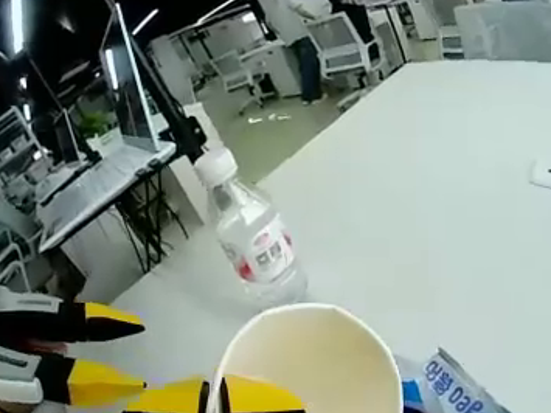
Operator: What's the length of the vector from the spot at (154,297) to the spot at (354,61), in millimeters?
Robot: 2685 millimeters
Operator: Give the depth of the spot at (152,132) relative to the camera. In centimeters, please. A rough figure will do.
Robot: 45 centimeters
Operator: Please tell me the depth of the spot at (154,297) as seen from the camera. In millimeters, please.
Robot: 425 millimeters
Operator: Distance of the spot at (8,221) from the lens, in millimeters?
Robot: 2049 millimeters
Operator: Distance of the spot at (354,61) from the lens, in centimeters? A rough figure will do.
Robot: 257 centimeters
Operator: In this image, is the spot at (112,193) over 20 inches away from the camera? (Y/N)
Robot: N
